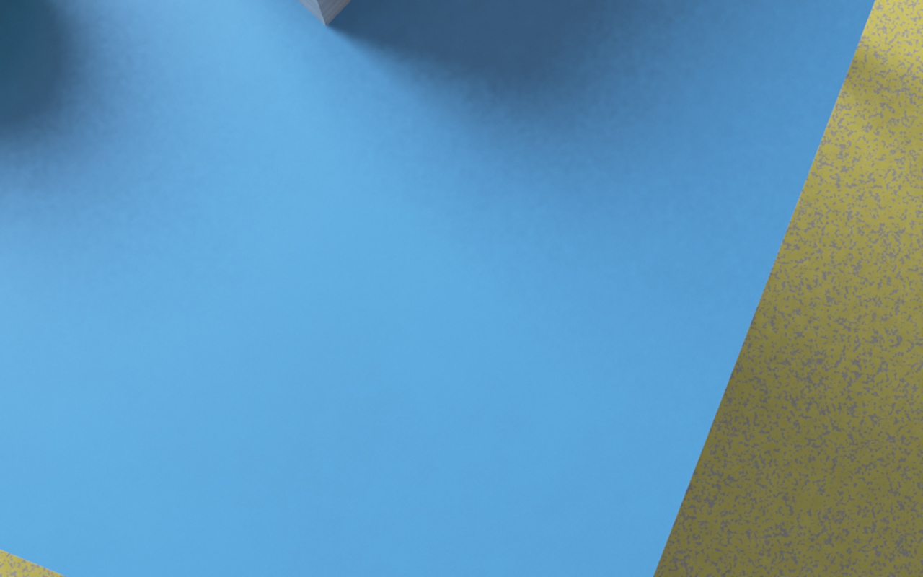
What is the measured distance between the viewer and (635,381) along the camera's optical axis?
1.394ft

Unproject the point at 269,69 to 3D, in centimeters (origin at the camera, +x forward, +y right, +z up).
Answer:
(43.4, -5.1, 5.8)

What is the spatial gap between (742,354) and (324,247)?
35.0 cm

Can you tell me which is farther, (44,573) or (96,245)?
(44,573)

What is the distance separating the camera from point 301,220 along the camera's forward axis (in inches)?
16.91

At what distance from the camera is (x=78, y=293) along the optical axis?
1.404ft

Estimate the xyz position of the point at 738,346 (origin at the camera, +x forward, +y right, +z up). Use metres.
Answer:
(0.426, 0.072, -0.015)

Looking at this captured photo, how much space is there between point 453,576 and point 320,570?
0.034m

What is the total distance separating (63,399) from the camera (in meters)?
0.425

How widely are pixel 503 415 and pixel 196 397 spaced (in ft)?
0.262

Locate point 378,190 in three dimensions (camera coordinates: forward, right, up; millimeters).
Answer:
(430, -22, 26)

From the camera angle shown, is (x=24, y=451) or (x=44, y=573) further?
(x=44, y=573)

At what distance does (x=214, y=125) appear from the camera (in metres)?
0.432

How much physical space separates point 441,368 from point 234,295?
5.7 centimetres

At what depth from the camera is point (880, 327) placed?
0.737 metres

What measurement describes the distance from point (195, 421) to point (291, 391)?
0.086ft

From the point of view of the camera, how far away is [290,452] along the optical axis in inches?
16.68

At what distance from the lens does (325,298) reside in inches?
16.83

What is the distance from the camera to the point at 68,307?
1.403ft

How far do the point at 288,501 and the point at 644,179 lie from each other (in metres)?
0.125
